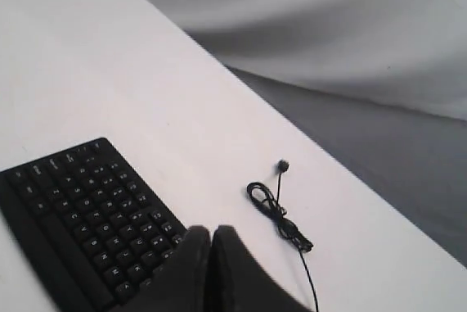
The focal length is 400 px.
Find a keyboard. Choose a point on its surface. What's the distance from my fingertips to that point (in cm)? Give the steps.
Where the fingertips would meet: pixel (210, 275), depth ≈ 12.0 cm
Keyboard: pixel (96, 236), depth ≈ 41.0 cm
Ahead = object depth - fingertip depth = 41.0 - 12.0 = 29.0 cm
Right of the fingertips ≈ -11.1 cm
Down from the fingertips ≈ 4.1 cm
Total distance = √(ahead² + right² + down²) = √(29.0² + (-11.1)² + 4.1²) = 31.3 cm
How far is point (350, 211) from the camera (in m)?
0.578
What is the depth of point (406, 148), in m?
0.834
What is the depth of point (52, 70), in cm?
61.5
